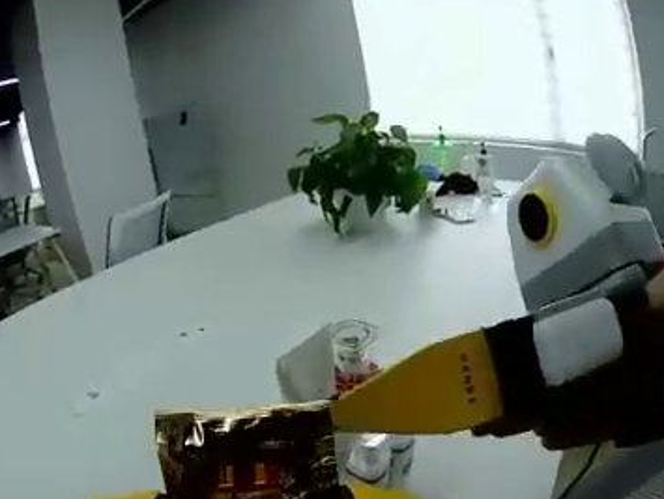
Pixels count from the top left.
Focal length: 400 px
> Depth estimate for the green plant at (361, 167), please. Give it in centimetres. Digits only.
99.8
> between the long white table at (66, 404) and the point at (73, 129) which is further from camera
point at (73, 129)
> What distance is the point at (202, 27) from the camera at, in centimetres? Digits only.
292.7
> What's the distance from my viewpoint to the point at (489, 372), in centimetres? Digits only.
11.5
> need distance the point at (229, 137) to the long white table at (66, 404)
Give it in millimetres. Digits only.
2969
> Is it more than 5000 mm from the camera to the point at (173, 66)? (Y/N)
N
